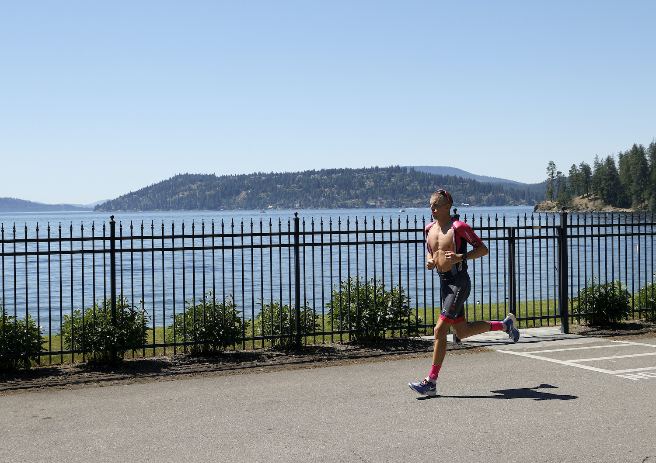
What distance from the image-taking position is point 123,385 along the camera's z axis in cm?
698

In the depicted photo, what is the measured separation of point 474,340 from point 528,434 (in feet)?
15.5

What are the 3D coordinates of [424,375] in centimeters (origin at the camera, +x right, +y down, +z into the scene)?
(115, 171, 725)

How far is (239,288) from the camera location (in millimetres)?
32656

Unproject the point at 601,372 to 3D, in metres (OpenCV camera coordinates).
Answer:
(3.23, 1.67, 7.20)

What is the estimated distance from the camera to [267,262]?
166 ft

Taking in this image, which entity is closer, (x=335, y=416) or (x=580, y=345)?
(x=335, y=416)

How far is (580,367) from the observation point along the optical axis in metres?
7.48

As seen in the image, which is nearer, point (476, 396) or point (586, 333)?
point (476, 396)

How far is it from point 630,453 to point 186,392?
4.34 metres

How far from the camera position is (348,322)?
9.24 meters

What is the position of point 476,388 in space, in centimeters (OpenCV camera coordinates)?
(159, 168, 653)

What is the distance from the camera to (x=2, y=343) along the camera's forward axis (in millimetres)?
7461

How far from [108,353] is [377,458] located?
4.75 m

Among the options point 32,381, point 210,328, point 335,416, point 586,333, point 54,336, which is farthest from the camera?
point 54,336

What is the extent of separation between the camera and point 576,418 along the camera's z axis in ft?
17.6

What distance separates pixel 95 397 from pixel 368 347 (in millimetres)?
4009

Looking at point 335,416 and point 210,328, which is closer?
point 335,416

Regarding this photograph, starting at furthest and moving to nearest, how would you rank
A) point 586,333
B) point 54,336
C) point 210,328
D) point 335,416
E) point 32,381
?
1. point 54,336
2. point 586,333
3. point 210,328
4. point 32,381
5. point 335,416

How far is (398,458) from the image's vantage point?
4.47 metres

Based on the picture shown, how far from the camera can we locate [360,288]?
32.2 feet

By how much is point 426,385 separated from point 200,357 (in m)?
3.60

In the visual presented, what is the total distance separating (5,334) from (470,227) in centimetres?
570
